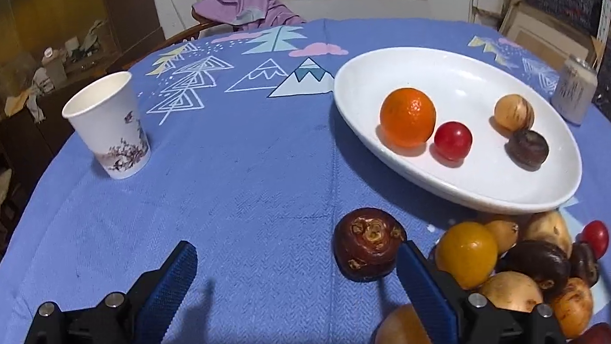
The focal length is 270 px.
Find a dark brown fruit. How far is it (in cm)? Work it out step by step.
Pixel: (368, 243)
Edge pixels: (350, 279), (381, 209)
Apparent span = √((381 − 350)² + (279 − 209)²) = 77 px
Physical span ≈ 4.3 cm
Distance = focal length × physical span / apparent span = 270 × 4.3 / 77 = 15.1 cm
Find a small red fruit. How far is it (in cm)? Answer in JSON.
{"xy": [452, 141], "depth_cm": 17.2}
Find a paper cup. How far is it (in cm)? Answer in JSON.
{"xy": [109, 124], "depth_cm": 18.2}
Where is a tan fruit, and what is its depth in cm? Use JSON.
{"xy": [514, 112], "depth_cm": 18.5}
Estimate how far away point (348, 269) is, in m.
0.14
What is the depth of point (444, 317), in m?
0.07
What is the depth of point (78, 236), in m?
0.17
